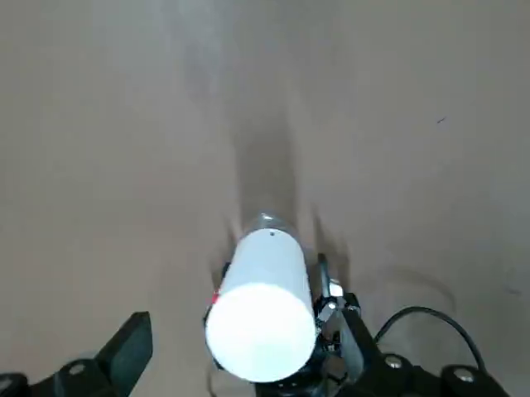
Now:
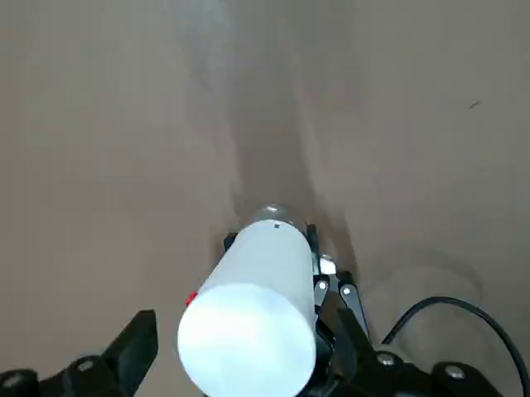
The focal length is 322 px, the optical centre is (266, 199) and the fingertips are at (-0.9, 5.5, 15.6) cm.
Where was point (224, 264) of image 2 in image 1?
[235, 268]
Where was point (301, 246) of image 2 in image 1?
[294, 249]
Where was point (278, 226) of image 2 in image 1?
[274, 234]
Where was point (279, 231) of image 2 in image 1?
[275, 238]
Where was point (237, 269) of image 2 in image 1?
[248, 271]
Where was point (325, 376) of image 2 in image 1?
[320, 375]
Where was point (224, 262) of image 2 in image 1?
[234, 267]
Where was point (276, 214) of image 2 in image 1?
[270, 223]
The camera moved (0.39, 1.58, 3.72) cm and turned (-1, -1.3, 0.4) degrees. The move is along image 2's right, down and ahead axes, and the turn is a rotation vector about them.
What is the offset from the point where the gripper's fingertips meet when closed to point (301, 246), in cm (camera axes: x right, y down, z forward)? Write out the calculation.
Same point in image 1: (294, 249)
Lens distortion: small
Without the rotation = (294, 249) rotated by (1, 1.3, -0.4) degrees = (302, 243)
Parallax in y = 243 - 246 = -3 px, too small to triangulate
Depth by eye ≈ 20.8 cm
Right of the camera = (x - centre x) × depth / focal length = (301 - 266) × 20.8 / 322 = 2.3 cm
Down from the camera = (y - centre y) × depth / focal length = (246 - 199) × 20.8 / 322 = 3.0 cm
Offset = (right, down, depth) - fingertips = (2.3, 3.0, 20.8) - (-0.9, 5.5, 15.6) = (3.2, -2.5, 5.2) cm
Would the fingertips close on that exact spot? no
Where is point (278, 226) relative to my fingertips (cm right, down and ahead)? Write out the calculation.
Same point in image 1: (274, 234)
Lens distortion: small
Without the rotation = (274, 234) rotated by (1, 1.3, -0.4) degrees = (282, 228)
Parallax in x = 282 - 278 = 4 px, too small to triangulate
Depth by eye ≈ 22.4 cm
Right of the camera = (x - centre x) × depth / focal length = (278 - 266) × 22.4 / 322 = 0.8 cm
Down from the camera = (y - centre y) × depth / focal length = (226 - 199) × 22.4 / 322 = 1.9 cm
Offset = (right, down, depth) - fingertips = (0.8, 1.9, 22.4) - (-0.9, 5.5, 15.6) = (1.7, -3.6, 6.8) cm
Would the fingertips close on that exact spot? no
